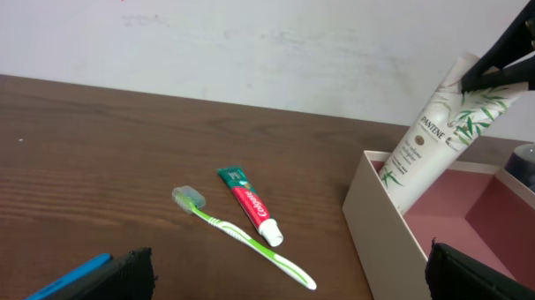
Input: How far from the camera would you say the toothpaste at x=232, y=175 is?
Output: 14.8 in.
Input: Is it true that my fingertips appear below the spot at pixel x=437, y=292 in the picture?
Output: No.
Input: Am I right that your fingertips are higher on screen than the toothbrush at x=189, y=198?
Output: No.
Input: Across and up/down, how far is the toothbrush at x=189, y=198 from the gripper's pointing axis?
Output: Left: 4.2 in, down: 4.4 in.
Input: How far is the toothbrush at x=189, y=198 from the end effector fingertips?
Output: 10.0 in.
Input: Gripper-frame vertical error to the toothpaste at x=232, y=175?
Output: Down: 4.4 in.
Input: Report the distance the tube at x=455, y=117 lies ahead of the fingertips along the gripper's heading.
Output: 6.8 in.
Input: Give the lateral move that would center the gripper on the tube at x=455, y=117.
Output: Right: 6.0 in.
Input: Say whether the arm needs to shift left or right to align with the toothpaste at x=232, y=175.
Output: Left.
